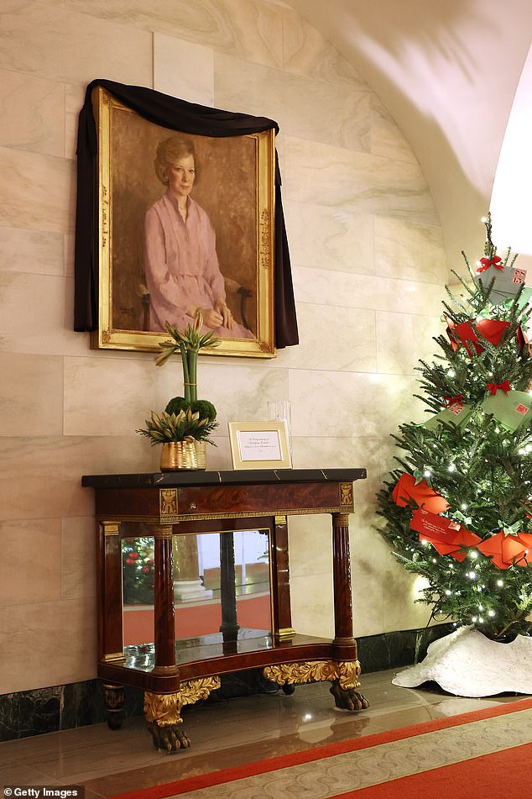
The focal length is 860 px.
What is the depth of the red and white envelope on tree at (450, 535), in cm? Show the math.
Endpoints: (413, 512), (478, 546)
True span ~ 37.5 cm
Apparent span = sqrt((478 - 413)**2 + (546 - 512)**2) = 73 px
Depth = focal length * true span / apparent span = 860 * 37.5 / 73 = 441.8 cm
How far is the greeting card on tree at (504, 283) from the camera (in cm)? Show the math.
Endpoints: (476, 276), (526, 276)
True span ~ 27.0 cm
Apparent span = 526 - 476 = 50 px
Depth = focal length * true span / apparent span = 860 * 27.0 / 50 = 464.4 cm
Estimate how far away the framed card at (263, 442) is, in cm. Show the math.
Endpoints: (229, 444), (289, 444)
True span ~ 27.4 cm
Apparent span = 289 - 229 = 60 px
Depth = focal length * true span / apparent span = 860 * 27.4 / 60 = 392.7 cm
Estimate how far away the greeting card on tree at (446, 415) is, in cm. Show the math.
Endpoints: (430, 430), (468, 406)
True span ~ 23.6 cm
Apparent span = sqrt((468 - 430)**2 + (430 - 406)**2) = 45 px
Depth = focal length * true span / apparent span = 860 * 23.6 / 45 = 451.0 cm
